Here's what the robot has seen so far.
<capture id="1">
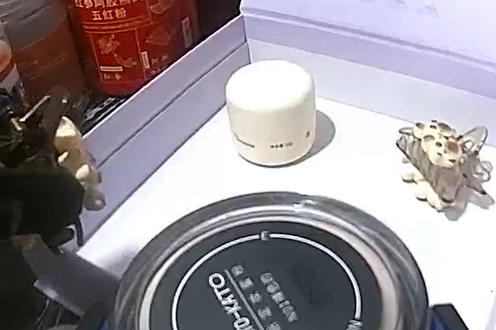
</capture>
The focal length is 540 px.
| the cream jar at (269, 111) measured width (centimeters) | 5.3 |
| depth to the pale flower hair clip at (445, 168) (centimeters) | 27.5 |
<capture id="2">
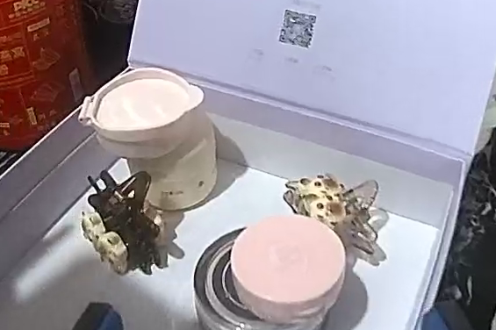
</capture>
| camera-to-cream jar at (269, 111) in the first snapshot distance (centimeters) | 30.3 |
